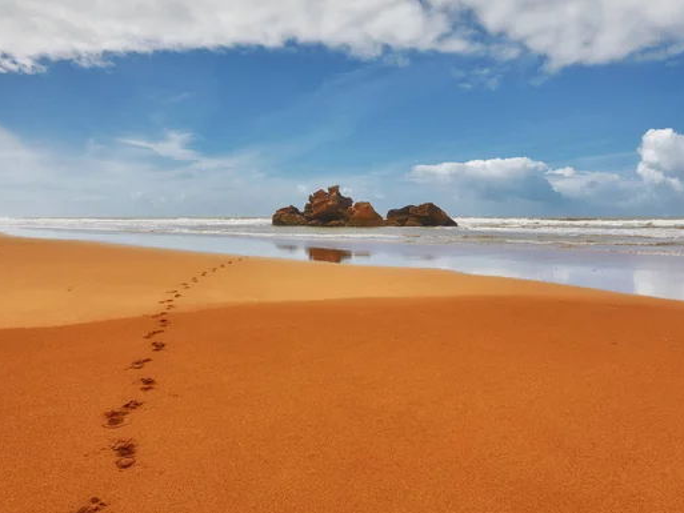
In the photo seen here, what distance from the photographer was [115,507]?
2590 millimetres

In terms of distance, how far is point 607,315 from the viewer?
7.05 m

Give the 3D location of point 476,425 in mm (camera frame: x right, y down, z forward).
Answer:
(970, 1218, 3460)

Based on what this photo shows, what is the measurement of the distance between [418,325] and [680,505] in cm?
399

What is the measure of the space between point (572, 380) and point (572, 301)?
427 cm

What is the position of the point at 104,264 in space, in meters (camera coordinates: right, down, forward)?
(-7.03, 0.24, 14.45)

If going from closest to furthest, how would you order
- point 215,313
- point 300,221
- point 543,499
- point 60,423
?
point 543,499, point 60,423, point 215,313, point 300,221

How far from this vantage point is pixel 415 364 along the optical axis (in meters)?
4.83

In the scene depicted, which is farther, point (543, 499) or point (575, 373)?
point (575, 373)

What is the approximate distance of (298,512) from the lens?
2557 millimetres

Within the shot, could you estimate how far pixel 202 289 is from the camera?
9.98 meters

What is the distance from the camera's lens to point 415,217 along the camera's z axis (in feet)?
220

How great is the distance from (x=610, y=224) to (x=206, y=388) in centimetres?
6121

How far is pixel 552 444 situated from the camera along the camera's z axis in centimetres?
318

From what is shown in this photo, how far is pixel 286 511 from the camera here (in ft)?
8.42

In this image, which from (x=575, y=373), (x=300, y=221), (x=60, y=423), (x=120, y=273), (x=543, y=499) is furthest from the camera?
(x=300, y=221)

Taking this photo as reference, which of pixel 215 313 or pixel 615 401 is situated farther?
pixel 215 313

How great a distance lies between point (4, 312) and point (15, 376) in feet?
11.8

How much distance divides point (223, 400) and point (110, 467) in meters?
1.09

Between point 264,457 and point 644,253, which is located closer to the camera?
point 264,457

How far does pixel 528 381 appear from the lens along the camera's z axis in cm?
430

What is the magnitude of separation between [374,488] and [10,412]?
289 cm

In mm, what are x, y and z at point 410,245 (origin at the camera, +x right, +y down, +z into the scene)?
(3714, -574, 26215)
